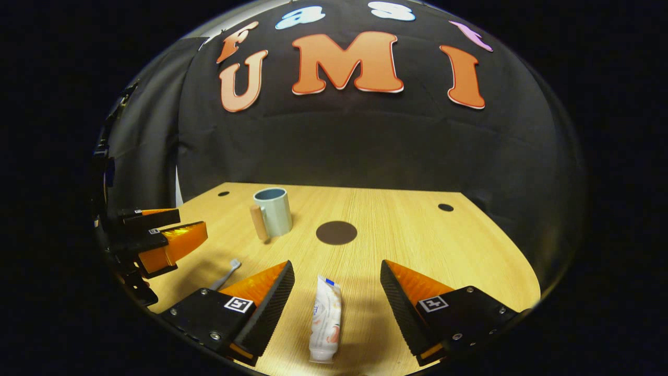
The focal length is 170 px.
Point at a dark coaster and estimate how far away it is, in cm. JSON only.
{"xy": [335, 233], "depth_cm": 36.1}
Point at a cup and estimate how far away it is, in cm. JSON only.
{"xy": [270, 210], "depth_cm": 31.7}
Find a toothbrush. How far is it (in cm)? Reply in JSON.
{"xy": [216, 285], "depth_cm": 19.1}
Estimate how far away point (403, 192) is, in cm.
55.4
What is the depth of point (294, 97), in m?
0.467
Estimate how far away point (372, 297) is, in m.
0.197
